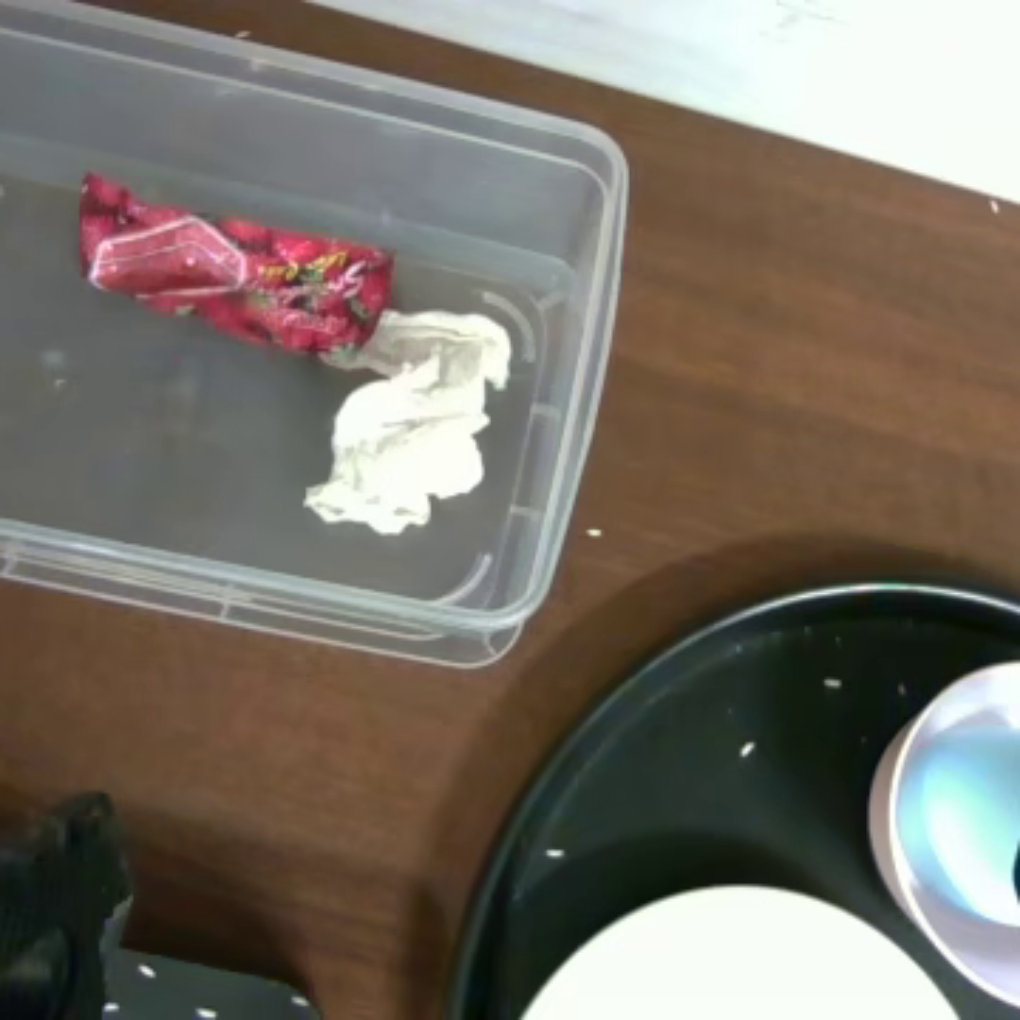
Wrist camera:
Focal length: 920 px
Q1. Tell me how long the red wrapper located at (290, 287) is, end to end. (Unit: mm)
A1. 133 mm

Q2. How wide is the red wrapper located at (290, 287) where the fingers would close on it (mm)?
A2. 47 mm

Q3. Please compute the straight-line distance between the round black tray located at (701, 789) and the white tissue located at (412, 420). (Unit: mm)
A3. 186 mm

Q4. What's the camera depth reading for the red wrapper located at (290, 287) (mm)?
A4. 386 mm

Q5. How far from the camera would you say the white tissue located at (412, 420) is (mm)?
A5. 367 mm

